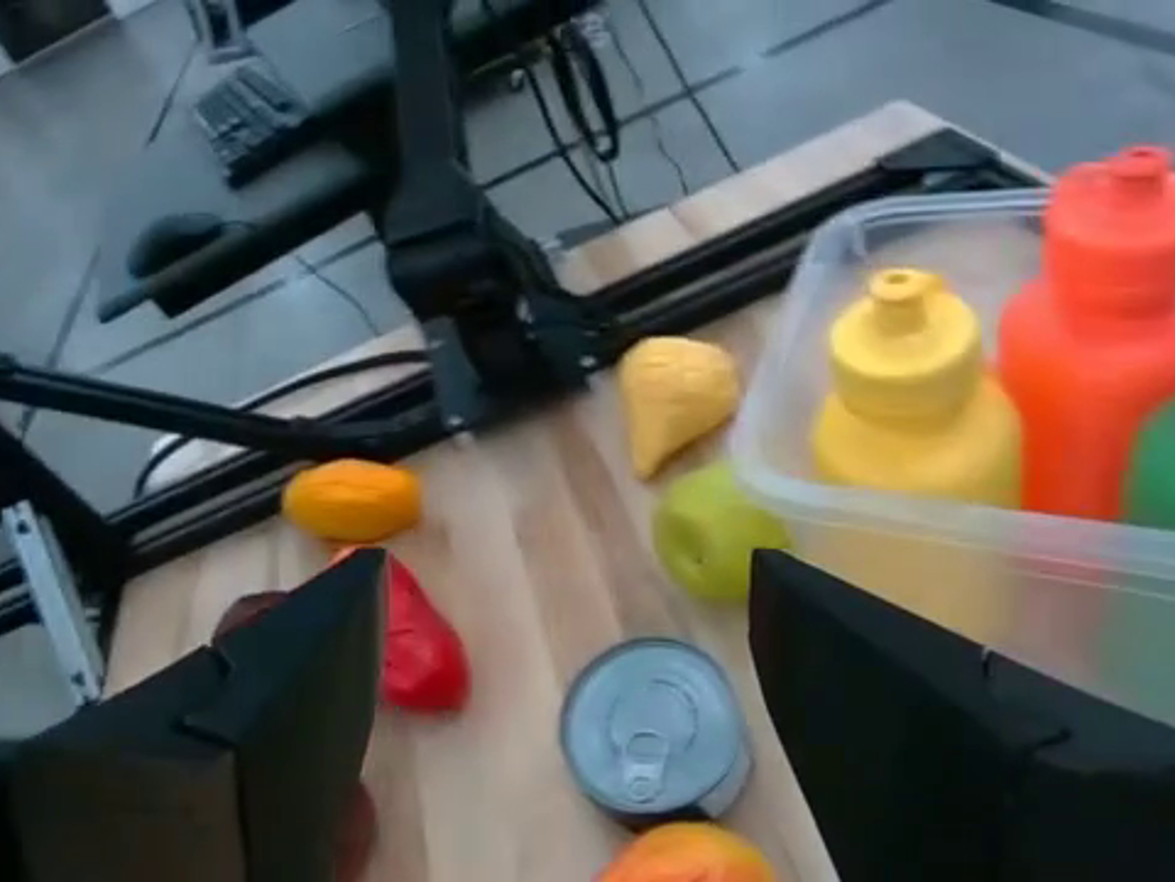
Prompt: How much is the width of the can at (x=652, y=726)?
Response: 8.6 cm

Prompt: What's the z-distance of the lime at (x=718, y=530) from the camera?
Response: 39.4 cm

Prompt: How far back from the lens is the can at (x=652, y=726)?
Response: 36.8 cm

